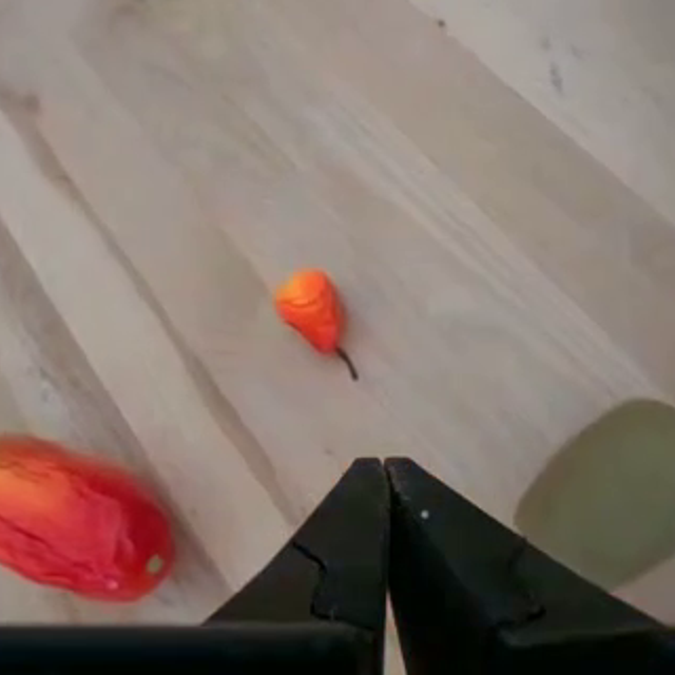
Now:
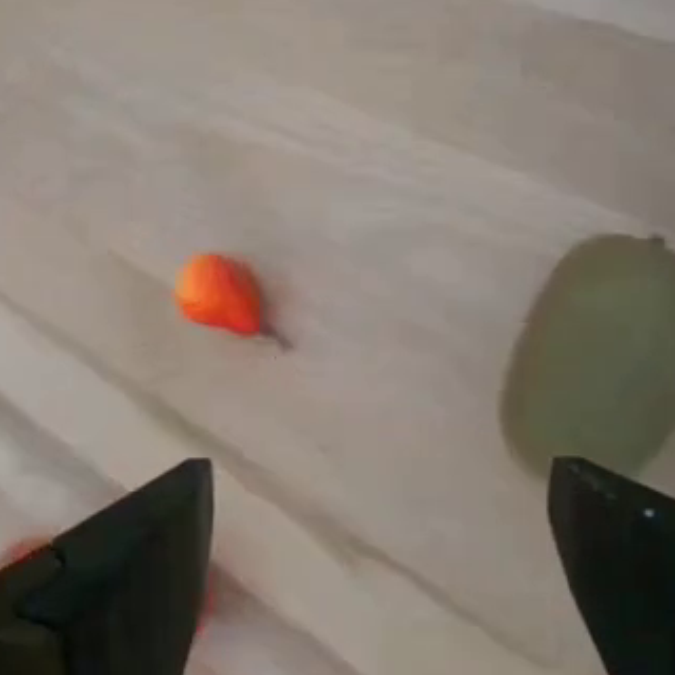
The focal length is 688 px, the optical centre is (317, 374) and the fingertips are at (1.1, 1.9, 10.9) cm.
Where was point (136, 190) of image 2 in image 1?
[270, 191]
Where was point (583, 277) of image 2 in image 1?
[633, 426]
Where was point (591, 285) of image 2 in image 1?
[638, 435]
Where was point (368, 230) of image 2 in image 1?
[460, 315]
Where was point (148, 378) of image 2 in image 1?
[203, 346]
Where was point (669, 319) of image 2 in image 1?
out of view
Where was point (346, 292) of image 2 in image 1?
[421, 354]
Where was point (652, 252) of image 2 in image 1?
out of view
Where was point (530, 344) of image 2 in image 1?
[568, 462]
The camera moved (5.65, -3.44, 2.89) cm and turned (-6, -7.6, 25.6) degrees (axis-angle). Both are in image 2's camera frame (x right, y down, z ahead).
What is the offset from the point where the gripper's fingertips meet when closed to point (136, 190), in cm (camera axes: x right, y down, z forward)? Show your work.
In image 1: (270, 191)
Lens distortion: small
Corrected for the turn = (270, 191) rotated by (6, 7.6, -25.6) degrees = (266, 135)
Parallax in x = 266 - 136 = 130 px
Pixels from centre = 266 - 317 = -51 px
Depth = (focal length * move right - pixels from centre * move ahead) / parallax = (688 * 5.65 - (-51) * 2.89) / 130 = (3887.2 - (-147.39)) / 130 = 4034.59 / 130 = 31.0 cm
Right of the camera = (x - centre x) * depth / focal length = (136 - 317) * 31.0 / 688 = -8.2 cm
Down from the camera = (y - centre y) * depth / focal length = (190 - 374) * 31.0 / 688 = -8.3 cm
From the fingertips = (right, down, depth) - fingertips = (-8.2, -8.3, 31.0) - (1.1, 1.9, 10.9) = (-9.3, -10.2, 20.1) cm
Would closing now pinch that exact spot? no
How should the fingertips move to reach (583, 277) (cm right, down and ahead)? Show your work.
In image 1: (633, 426)
Lens distortion: small
Corrected for the turn = (633, 426) rotated by (6, 7.6, -25.6) degrees = (726, 183)
Parallax in x = 726 - 583 = 143 px
Pixels from centre = 726 - 317 = 409 px
Depth = (focal length * move right - pixels from centre * move ahead) / parallax = (688 * 5.65 - 409 * 2.89) / 143 = (3887.2 - 1182.01) / 143 = 2705.19 / 143 = 18.9 cm
Right of the camera = (x - centre x) * depth / focal length = (583 - 317) * 18.9 / 688 = 7.3 cm
Down from the camera = (y - centre y) * depth / focal length = (277 - 374) * 18.9 / 688 = -2.7 cm
From the fingertips = (right, down, depth) - fingertips = (7.3, -2.7, 18.9) - (1.1, 1.9, 10.9) = (6.2, -4.6, 8.0) cm
Would closing now pinch that exact spot? no
